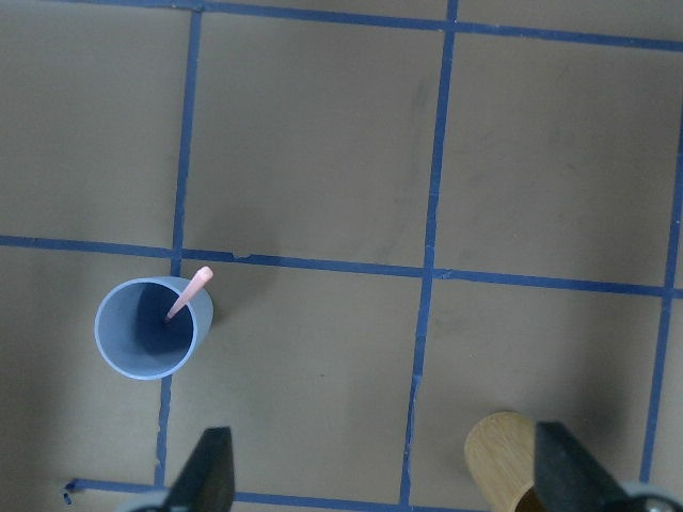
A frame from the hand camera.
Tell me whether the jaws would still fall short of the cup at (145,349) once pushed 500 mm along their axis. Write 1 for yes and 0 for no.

0

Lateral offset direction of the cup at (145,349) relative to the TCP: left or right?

left

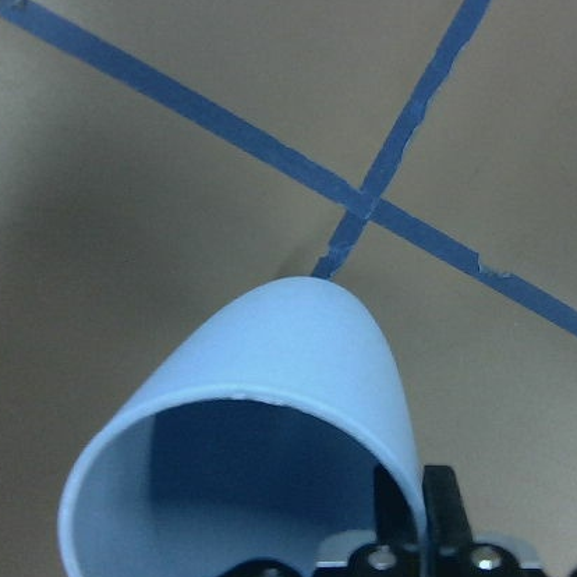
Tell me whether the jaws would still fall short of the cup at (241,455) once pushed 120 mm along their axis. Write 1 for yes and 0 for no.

0

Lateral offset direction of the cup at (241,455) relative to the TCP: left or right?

left

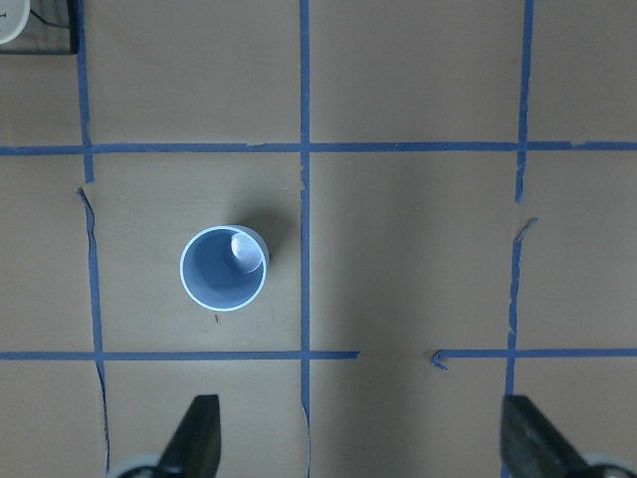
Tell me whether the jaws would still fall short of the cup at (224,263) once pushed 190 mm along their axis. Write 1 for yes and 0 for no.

1

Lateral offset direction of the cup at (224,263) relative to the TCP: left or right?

left

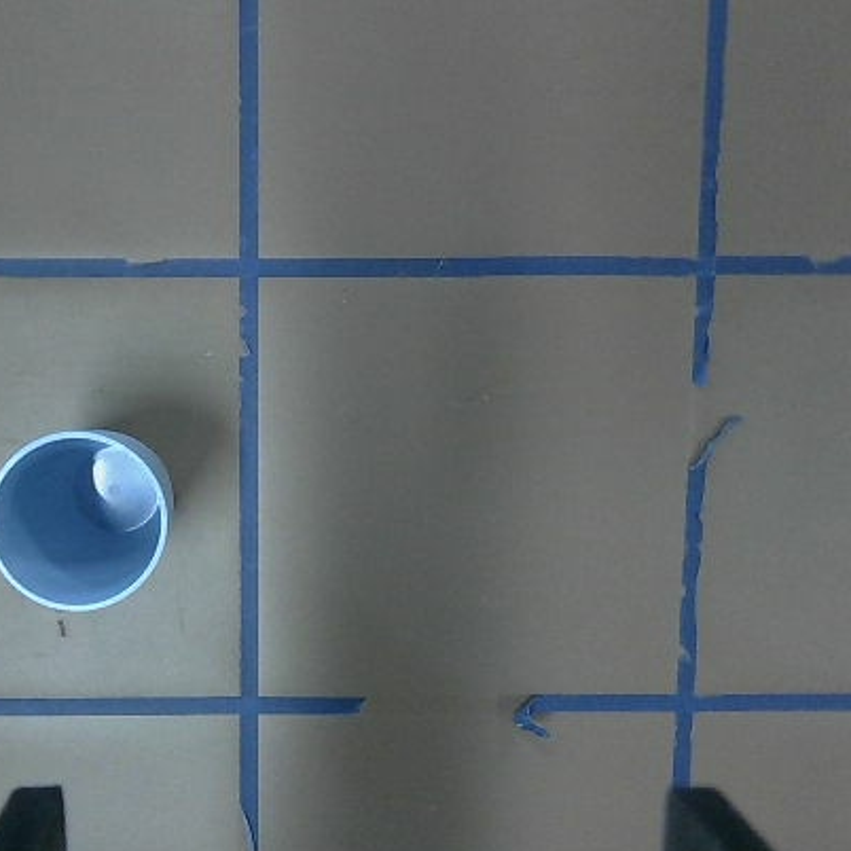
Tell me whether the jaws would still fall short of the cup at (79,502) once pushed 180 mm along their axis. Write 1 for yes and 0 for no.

1

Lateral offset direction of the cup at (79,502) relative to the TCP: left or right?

left

